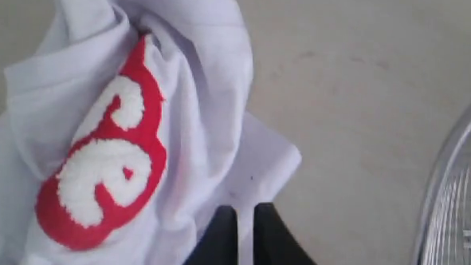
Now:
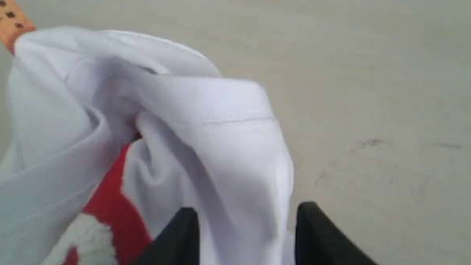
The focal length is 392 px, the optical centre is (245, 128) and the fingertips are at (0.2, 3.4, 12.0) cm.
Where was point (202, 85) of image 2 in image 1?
out of view
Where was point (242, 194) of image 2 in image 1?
[221, 76]
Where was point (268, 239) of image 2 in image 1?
[236, 106]
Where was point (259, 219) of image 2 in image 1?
[231, 94]
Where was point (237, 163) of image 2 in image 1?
[220, 54]
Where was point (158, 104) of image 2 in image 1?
[166, 8]
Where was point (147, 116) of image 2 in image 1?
[153, 16]
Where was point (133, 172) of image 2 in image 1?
[150, 53]
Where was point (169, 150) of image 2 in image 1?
[173, 41]
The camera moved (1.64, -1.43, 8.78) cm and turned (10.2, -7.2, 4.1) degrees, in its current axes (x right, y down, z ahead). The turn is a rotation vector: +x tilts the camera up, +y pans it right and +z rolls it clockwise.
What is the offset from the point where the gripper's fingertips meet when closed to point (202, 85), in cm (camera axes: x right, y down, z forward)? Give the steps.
Same point in image 1: out of view, so can't triangulate
Depth by eye ≈ 14.0 cm
Right of the camera = (x - centre x) × depth / focal length = (202 - 245) × 14.0 / 392 = -1.5 cm
Down from the camera = (y - centre y) × depth / focal length = (85 - 128) × 14.0 / 392 = -1.5 cm
From the fingertips = (right, down, depth) - fingertips = (-1.5, -1.5, 14.0) - (0.2, 3.4, 12.0) = (-1.7, -4.9, 2.0) cm
If I closed now, would that point be between the fingertips? no
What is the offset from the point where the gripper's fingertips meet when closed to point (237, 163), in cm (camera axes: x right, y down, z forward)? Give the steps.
Same point in image 1: (220, 54)
Lens distortion: small
With the camera's turn undone = (220, 54) rotated by (-10.2, 7.2, -4.1) degrees = (267, 125)
Parallax in y = 125 - 163 = -38 px
Pixels from centre = 125 - 128 = -3 px
Depth = (focal length × move down - pixels from centre × move ahead) / parallax = (392 × (-1.43) - (-3) × 8.78) / (-38) = (-560.56 - (-26.34)) / (-38) = -534.22 / (-38) = 14.1 cm
Right of the camera = (x - centre x) × depth / focal length = (237 - 245) × 14.1 / 392 = -0.3 cm
Down from the camera = (y - centre y) × depth / focal length = (163 - 128) × 14.1 / 392 = 1.3 cm
From the fingertips = (right, down, depth) - fingertips = (-0.3, 1.3, 14.1) - (0.2, 3.4, 12.0) = (-0.5, -2.1, 2.1) cm
If I closed now, would that point be between the fingertips? no
